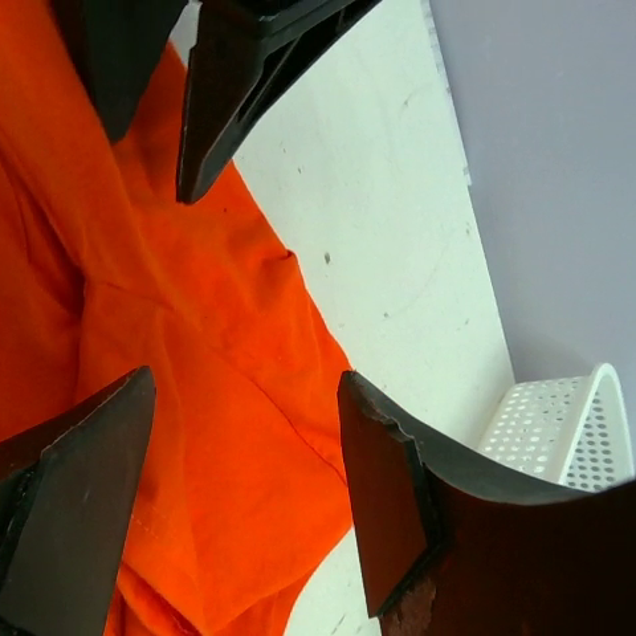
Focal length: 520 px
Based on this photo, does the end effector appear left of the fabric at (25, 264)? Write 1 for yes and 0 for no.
0
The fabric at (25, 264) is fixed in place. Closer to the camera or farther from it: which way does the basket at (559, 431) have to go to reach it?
Closer
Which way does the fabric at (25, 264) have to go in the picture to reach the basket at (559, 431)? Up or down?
Down
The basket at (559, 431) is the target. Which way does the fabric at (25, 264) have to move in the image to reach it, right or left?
Right
